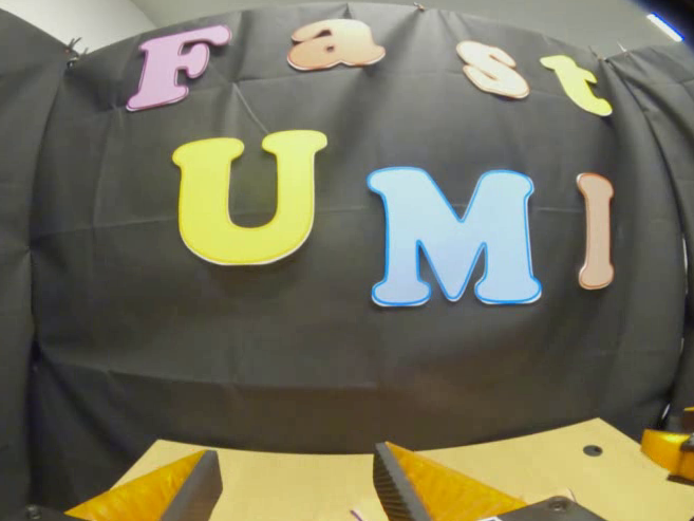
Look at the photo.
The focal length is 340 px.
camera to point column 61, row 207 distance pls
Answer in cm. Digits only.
72
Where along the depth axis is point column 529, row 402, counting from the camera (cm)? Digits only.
71
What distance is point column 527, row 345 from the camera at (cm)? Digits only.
72
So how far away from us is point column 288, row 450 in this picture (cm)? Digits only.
67
